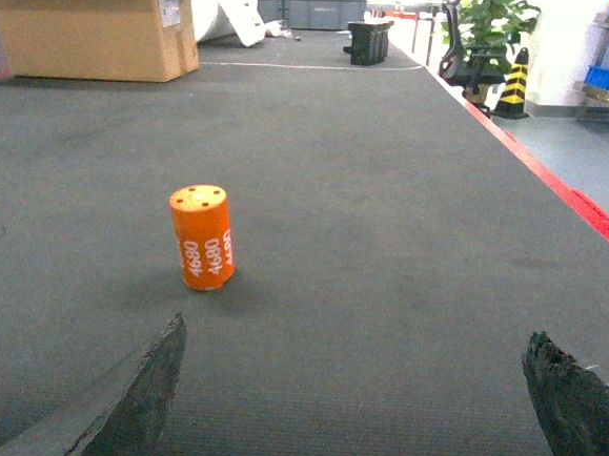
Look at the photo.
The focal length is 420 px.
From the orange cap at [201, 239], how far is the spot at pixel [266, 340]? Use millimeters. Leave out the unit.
97
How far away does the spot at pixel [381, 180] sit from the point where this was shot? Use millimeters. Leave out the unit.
597
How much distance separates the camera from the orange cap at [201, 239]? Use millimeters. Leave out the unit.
338
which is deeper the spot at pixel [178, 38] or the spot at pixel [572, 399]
spot at pixel [178, 38]
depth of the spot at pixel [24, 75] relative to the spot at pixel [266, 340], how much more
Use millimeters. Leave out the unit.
899
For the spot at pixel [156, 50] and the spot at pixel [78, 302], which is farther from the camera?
spot at pixel [156, 50]
